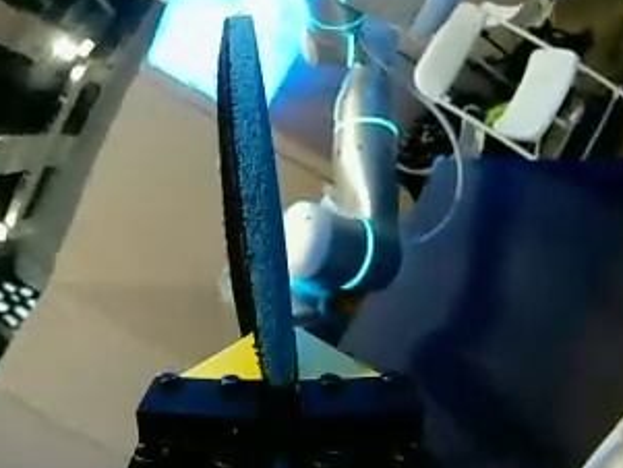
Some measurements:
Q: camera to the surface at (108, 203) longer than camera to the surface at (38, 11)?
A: No
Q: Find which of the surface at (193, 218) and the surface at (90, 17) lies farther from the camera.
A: surface at (90, 17)
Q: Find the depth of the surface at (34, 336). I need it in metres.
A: 2.27
